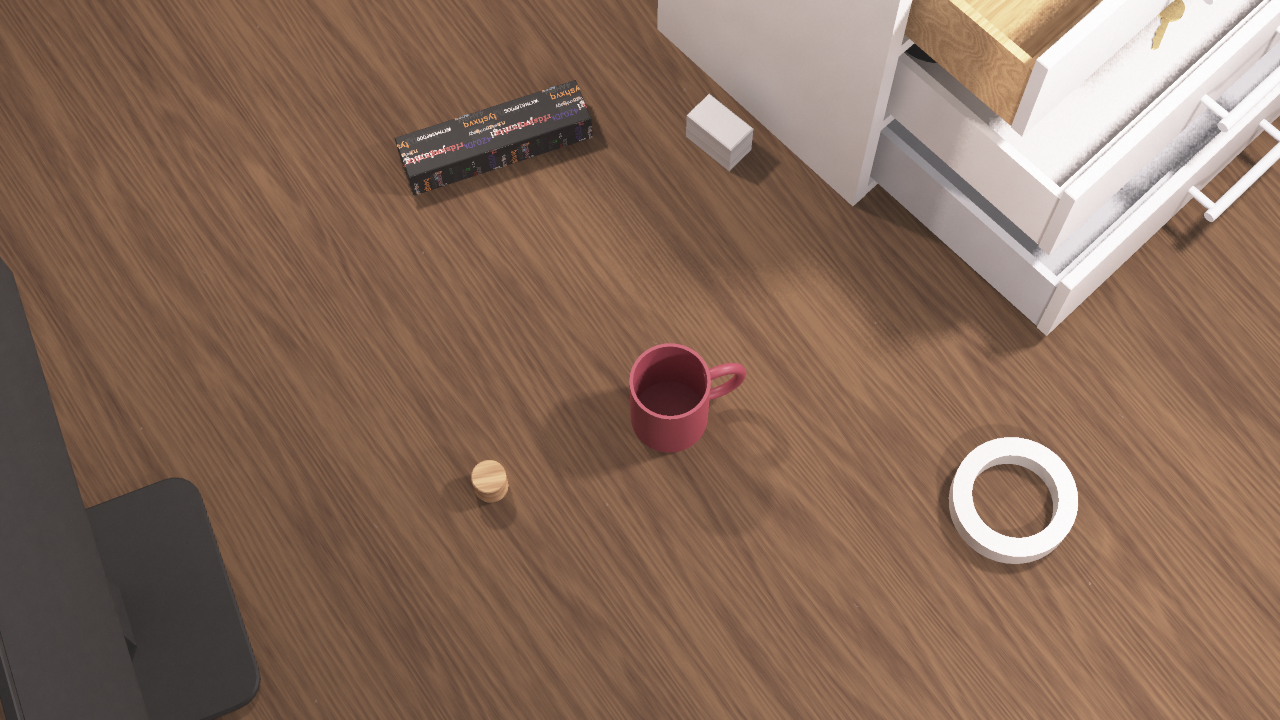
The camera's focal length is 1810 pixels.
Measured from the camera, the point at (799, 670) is 1.55 m away.
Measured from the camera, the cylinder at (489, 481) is 1.59 m away.
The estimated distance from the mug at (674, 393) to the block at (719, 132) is 0.25 m.
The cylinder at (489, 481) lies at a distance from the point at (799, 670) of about 0.32 m.
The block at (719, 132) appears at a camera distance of 1.70 m.
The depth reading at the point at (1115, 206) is 1.69 m.
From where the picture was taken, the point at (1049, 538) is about 1.57 m away.
